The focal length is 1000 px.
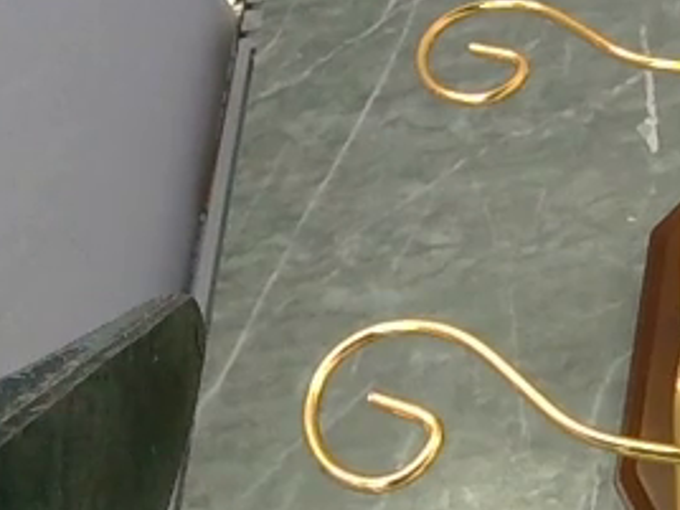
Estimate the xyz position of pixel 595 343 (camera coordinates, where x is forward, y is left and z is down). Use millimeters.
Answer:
(535, -140, 49)

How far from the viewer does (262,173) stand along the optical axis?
672mm

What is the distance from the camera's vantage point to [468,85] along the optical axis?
659 mm

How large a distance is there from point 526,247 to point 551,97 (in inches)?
4.45

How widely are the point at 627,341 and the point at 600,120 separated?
0.15m

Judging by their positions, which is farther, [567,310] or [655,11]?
[655,11]

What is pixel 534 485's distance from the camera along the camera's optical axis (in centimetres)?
50.8

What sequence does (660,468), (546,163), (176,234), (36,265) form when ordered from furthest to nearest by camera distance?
(176,234)
(546,163)
(36,265)
(660,468)

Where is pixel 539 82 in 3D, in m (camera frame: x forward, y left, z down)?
(0.639, -0.131, -0.114)

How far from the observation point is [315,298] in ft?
2.00

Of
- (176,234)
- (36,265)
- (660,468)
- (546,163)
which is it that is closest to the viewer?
(660,468)

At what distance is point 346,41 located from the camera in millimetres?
712

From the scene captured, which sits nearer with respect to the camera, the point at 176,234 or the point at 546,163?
the point at 546,163

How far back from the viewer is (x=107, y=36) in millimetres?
619

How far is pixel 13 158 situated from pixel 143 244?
0.418 feet

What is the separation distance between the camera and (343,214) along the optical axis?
63.5 cm

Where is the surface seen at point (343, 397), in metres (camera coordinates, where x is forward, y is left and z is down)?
(0.570, -0.004, 0.079)

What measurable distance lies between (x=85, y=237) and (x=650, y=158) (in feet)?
1.08

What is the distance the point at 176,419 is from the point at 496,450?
0.40 metres

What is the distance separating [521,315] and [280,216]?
0.581 ft

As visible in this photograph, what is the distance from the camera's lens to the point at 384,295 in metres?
0.59

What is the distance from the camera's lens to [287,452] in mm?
563
